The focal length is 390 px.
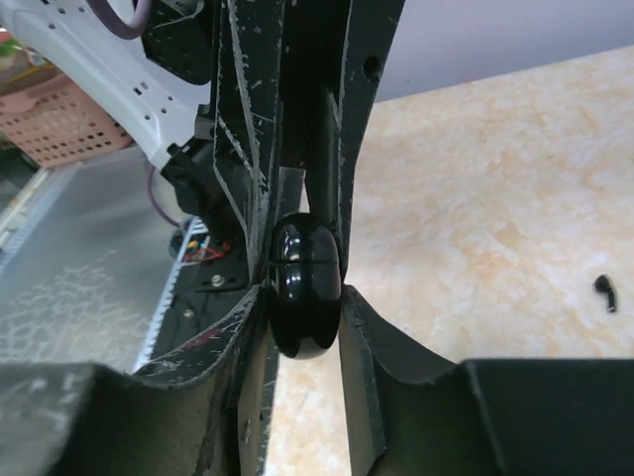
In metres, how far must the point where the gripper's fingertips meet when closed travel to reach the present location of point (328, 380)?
0.237

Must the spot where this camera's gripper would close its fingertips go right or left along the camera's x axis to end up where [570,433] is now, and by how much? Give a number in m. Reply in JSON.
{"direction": "right", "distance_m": 0.024}

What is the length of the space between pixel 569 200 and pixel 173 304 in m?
0.461

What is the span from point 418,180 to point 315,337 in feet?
1.360

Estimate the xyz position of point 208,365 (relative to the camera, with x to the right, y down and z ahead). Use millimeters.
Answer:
(-21, 24, 76)

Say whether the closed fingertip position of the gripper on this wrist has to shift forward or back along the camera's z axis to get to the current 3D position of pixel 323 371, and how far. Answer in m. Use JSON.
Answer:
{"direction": "forward", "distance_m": 0.217}

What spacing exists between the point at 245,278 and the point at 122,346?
0.164m

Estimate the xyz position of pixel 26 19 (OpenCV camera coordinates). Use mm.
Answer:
(-260, -198, 344)

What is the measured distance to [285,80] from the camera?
0.165m

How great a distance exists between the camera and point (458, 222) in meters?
0.436

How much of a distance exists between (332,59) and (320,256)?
85 mm

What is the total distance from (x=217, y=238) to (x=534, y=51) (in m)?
0.573

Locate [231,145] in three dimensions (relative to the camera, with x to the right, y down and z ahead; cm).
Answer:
(-3.9, -4.4, 17.6)

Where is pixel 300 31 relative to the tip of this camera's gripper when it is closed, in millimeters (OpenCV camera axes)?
(-3, -103, 4)

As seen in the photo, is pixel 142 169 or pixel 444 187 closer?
pixel 444 187

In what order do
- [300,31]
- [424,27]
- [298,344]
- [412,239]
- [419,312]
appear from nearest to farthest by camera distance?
1. [298,344]
2. [300,31]
3. [419,312]
4. [412,239]
5. [424,27]

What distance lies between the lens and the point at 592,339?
31.6 centimetres

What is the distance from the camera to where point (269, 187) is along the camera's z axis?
0.131 metres

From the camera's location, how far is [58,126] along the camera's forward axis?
2.466ft

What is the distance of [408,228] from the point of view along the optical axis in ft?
1.480

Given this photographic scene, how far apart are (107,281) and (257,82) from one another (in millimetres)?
497

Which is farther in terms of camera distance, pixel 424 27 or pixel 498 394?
pixel 424 27

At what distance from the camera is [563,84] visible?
1.779ft

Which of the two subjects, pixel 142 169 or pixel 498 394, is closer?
pixel 498 394

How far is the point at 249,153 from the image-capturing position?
14.8 centimetres

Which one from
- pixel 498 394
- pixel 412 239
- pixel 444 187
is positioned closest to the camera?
pixel 498 394

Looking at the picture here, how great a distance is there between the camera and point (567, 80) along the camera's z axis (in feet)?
1.786
